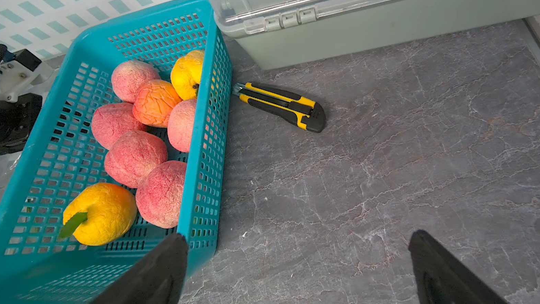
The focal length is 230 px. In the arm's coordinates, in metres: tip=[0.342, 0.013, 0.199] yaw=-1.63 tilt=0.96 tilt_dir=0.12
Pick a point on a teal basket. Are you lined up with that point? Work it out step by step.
Teal basket: pixel (38, 276)
Where the gripper would land if lowered straight down: (340, 249)
Gap right in the picture ≈ -0.347 m
Gap up in the picture ≈ -0.029 m
Picture right, in the arm's axes = (cos(yaw), sin(yaw)) = (cos(-1.63), sin(-1.63)) = (-0.059, -0.998)
Picture up, in the arm's axes = (-sin(yaw), cos(yaw)) = (0.998, -0.059)
Move = gap right × picture right + gap up × picture up = -0.347 × (-0.059, -0.998) + (-0.029) × (0.998, -0.059) = (-0.008, 0.348) m
Target = tip + move = (0.342, 0.013) + (-0.008, 0.348) = (0.334, 0.361) m
Distance to move = √((-0.008)² + 0.348²) = 0.348 m
Lined up (within 0.02 m)? 0.348 ≥ 0.02, so no
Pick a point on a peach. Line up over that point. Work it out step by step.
Peach: pixel (138, 151)
Where the gripper would land if lowered straight down: (340, 249)
Gap right in the picture ≈ -0.249 m
Gap up in the picture ≈ 0.105 m
Picture right, in the arm's axes = (cos(yaw), sin(yaw)) = (cos(-1.63), sin(-1.63)) = (-0.059, -0.998)
Picture up, in the arm's axes = (-sin(yaw), cos(yaw)) = (0.998, -0.059)
Move = gap right × picture right + gap up × picture up = -0.249 × (-0.059, -0.998) + 0.105 × (0.998, -0.059) = (0.119, 0.242) m
Target = tip + move = (0.342, 0.013) + (0.119, 0.242) = (0.461, 0.255) m
Distance to move = √(0.119² + 0.242²) = 0.270 m
Lined up to begin with (within 0.02 m)? 0.270 ≥ 0.02, so no
